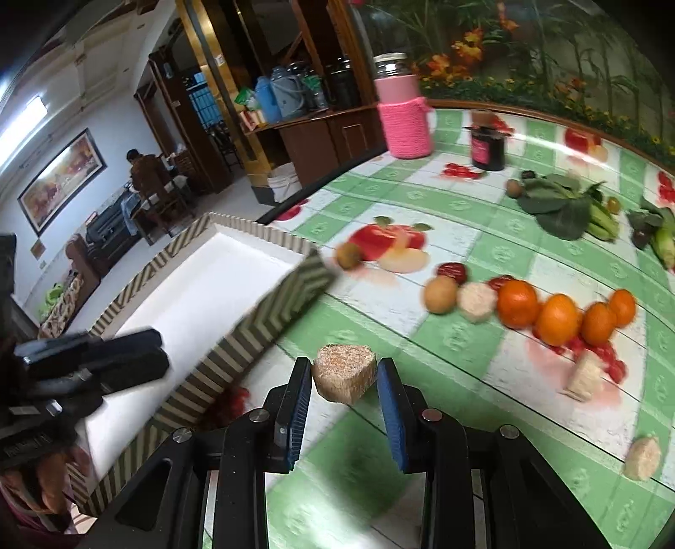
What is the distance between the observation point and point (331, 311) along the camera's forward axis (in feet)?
0.69

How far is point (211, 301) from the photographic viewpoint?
24.5 centimetres

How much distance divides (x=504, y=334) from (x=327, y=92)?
1516 mm

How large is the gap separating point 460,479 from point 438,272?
0.525ft

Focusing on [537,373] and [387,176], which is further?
[387,176]

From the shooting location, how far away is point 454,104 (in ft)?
2.64

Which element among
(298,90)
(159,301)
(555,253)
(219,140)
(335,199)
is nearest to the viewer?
(555,253)

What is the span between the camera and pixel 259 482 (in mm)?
55

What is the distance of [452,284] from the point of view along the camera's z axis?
16.7 centimetres

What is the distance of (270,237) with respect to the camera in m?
0.25

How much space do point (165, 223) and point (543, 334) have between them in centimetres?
356.9

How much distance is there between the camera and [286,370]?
0.596 feet

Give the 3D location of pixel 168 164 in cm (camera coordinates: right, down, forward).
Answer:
(-270.7, -215.2, 303.6)

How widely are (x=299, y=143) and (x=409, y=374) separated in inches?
63.27

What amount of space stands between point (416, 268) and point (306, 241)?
0.311 ft

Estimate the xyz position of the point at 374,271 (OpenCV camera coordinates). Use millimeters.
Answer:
(30, -26, 226)

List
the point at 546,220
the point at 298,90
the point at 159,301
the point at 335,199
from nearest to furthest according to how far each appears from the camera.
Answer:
the point at 546,220 < the point at 159,301 < the point at 335,199 < the point at 298,90

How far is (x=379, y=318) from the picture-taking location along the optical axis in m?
0.19

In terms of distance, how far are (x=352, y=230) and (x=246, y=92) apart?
6.021 ft

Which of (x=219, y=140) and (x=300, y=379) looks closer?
(x=300, y=379)

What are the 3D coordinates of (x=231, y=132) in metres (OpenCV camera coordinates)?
(-0.936, -1.455, 1.780)

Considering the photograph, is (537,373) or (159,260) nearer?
(537,373)

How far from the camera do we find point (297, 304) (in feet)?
0.64
